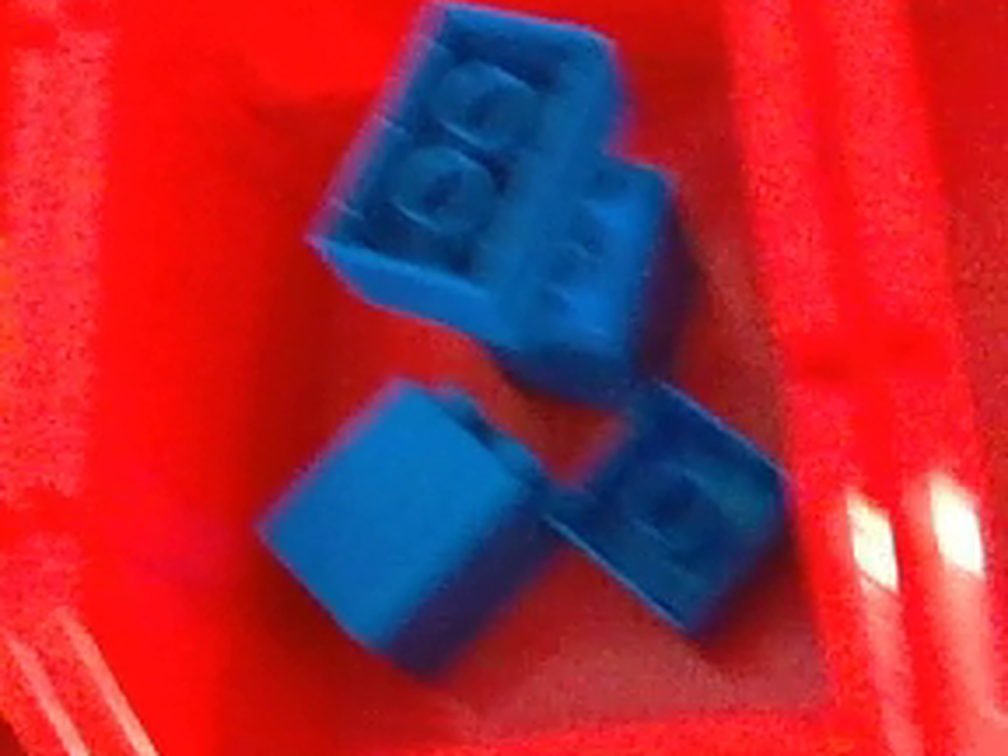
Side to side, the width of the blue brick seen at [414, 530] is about 4.1 cm.
